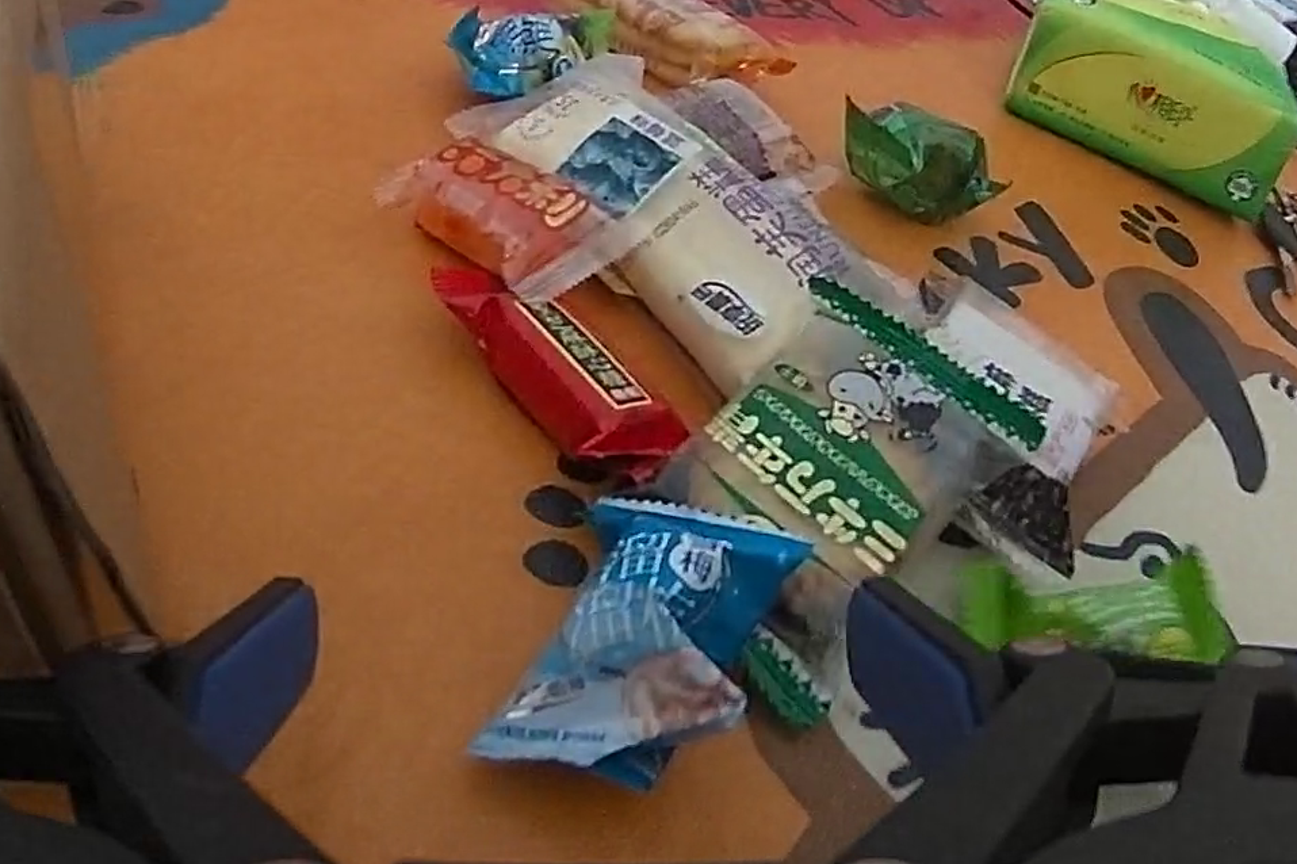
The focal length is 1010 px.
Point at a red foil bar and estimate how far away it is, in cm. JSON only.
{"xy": [558, 370], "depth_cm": 22.1}
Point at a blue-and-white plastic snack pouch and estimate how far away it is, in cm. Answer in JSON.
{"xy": [653, 641], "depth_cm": 16.0}
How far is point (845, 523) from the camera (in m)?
0.191
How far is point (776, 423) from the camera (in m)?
0.203
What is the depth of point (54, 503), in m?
0.101
